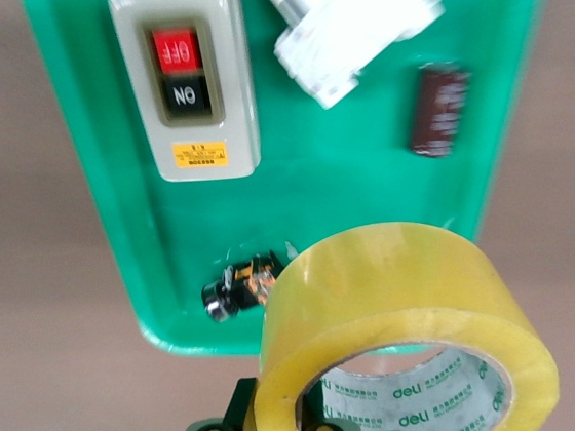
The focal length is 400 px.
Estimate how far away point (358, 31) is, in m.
0.200
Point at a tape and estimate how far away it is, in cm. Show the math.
Pixel: (391, 284)
Edge pixels: (261, 344), (544, 347)
Apparent size = √((544 − 261)² + (347 − 344)²) = 283 px
Real size ≈ 9.1 cm
Distance = focal length × real size ÷ apparent size = 400 × 9.1 ÷ 283 = 12.9 cm
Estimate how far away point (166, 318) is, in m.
0.346
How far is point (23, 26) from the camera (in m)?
0.231
